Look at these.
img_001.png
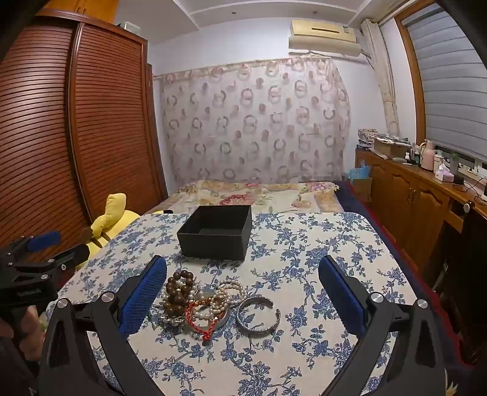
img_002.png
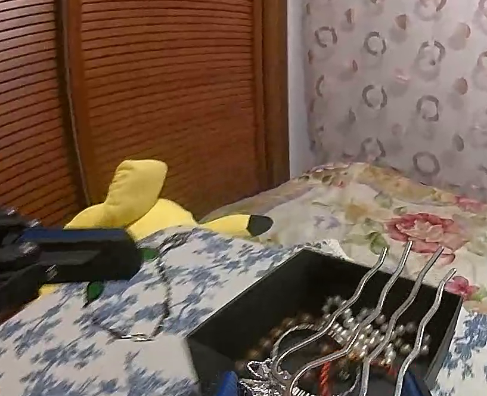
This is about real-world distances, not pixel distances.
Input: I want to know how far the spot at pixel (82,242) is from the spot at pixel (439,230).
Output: about 108.2 cm
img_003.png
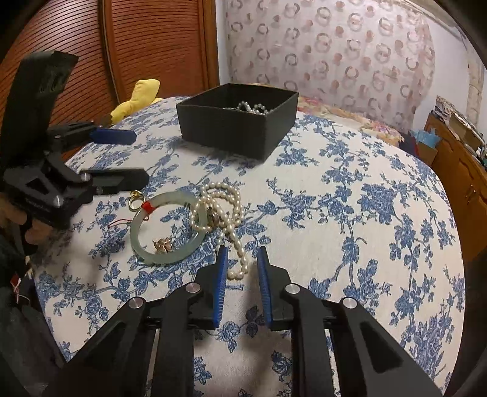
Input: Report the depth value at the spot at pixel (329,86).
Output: about 150.5 cm
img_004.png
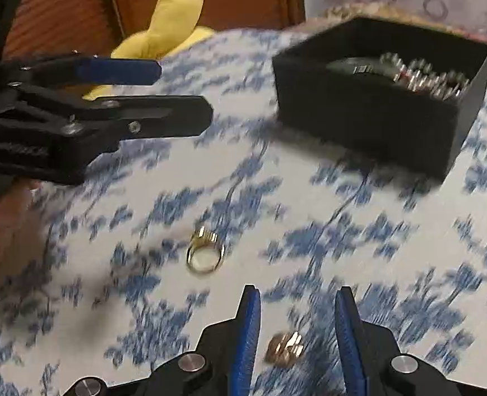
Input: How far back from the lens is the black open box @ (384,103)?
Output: about 17.8 cm
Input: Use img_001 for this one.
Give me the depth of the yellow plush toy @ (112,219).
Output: about 64.6 cm
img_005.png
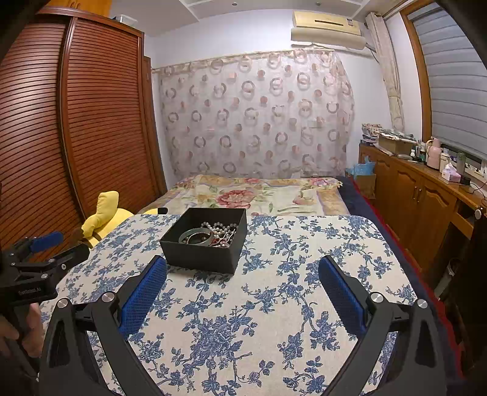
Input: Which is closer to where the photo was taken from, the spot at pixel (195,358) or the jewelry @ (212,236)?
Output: the spot at pixel (195,358)
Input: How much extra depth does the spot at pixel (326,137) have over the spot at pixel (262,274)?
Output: about 159.4 cm
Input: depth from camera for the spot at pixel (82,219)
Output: about 71.9 cm
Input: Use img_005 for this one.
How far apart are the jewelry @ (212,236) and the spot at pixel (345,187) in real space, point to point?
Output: about 120.6 cm
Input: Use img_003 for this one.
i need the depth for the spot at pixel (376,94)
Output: about 127.0 cm
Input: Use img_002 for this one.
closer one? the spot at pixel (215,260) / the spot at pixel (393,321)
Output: the spot at pixel (393,321)
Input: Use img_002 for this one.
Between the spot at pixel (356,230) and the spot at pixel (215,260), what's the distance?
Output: about 71.7 cm
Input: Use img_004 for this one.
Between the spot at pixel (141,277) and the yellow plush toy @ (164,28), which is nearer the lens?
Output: the spot at pixel (141,277)
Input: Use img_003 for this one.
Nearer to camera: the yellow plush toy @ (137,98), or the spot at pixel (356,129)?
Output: the yellow plush toy @ (137,98)
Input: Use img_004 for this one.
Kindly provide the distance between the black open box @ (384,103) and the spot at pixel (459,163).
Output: about 6.9 cm
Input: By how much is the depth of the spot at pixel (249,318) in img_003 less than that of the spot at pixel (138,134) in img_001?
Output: 105.5 cm
